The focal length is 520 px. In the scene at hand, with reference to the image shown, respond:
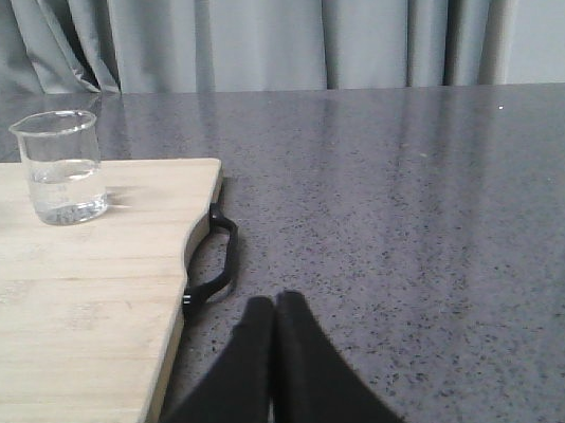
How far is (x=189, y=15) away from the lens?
0.71 metres

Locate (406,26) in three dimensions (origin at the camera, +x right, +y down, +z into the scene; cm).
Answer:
(16.7, -24.7, 68.9)

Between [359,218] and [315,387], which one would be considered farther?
[359,218]

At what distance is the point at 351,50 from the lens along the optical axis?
2.348ft

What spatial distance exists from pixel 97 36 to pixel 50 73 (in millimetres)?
98

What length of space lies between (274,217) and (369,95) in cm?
37.6

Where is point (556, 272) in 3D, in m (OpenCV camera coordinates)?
(0.153, 0.034, 0.296)

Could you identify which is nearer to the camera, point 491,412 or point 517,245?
point 491,412

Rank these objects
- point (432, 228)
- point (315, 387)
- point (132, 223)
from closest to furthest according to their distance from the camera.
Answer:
point (315, 387) → point (132, 223) → point (432, 228)

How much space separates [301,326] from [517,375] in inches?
6.53

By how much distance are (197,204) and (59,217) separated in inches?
3.33

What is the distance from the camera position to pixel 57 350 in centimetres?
21.7

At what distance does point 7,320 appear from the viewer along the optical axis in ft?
0.78

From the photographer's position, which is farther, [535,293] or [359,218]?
[359,218]

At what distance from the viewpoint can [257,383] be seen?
8.0cm

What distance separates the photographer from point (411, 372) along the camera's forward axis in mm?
228

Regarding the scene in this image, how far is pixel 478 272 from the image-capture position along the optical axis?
296mm

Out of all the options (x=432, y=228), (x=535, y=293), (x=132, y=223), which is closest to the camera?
(x=535, y=293)

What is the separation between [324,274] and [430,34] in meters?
0.51

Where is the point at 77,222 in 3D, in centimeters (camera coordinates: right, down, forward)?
(-12.8, 0.7, 32.6)

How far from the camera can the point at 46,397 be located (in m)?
0.19

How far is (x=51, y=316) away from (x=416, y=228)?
0.734ft

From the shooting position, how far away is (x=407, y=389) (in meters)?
0.22
